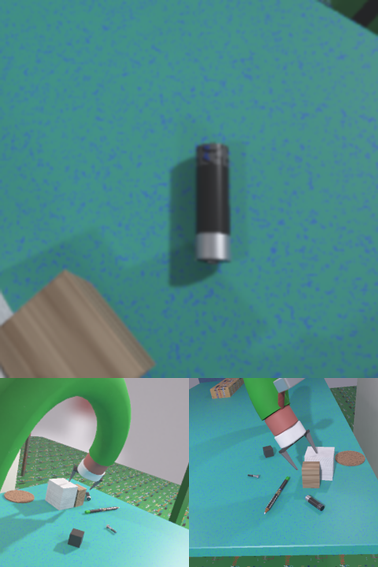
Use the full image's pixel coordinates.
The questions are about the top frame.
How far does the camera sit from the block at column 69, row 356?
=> It's roughly 7.4 inches from the lens.
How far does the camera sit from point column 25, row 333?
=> It's roughly 7.4 inches from the lens.
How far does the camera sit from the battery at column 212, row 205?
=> It's roughly 9.6 inches from the lens.
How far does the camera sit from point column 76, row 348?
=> It's roughly 7.4 inches from the lens.
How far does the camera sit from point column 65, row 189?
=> It's roughly 10.3 inches from the lens.
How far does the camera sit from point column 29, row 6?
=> It's roughly 11.2 inches from the lens.
